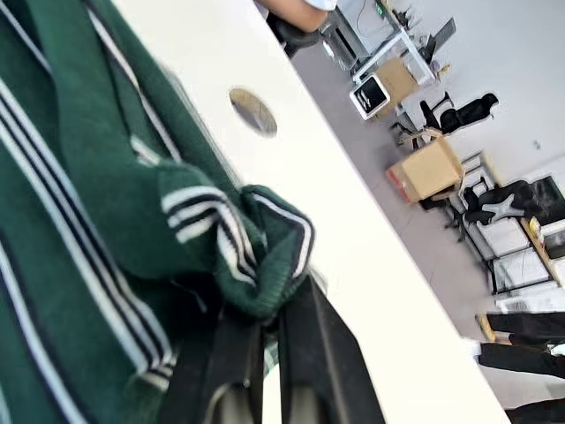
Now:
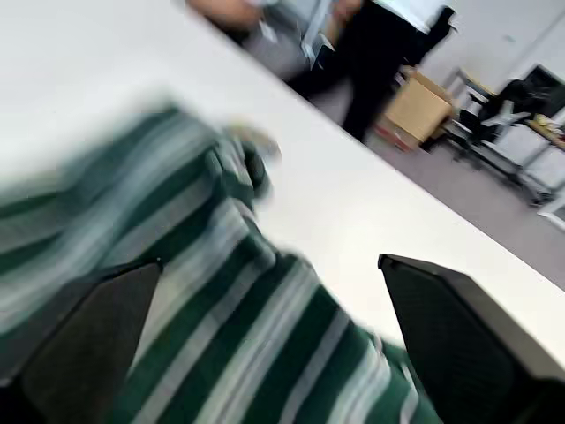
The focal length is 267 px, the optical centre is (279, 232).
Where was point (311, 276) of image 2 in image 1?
moved
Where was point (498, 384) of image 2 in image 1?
on the gripper
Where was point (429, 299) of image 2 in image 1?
on the gripper
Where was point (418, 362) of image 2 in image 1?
on the gripper
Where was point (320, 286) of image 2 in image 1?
moved
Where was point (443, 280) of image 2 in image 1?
on the gripper
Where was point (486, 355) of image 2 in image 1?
on the gripper
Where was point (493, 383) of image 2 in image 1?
on the gripper
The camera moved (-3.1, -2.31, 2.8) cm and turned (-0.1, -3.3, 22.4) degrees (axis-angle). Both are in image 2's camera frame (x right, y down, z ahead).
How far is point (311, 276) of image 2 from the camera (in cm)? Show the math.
Match in image 1: it moved, so can't triangulate
Estimated depth: about 13.5 cm
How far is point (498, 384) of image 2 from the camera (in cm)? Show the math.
Match in image 1: it moves with the camera, so can't triangulate
Estimated depth: about 5.1 cm
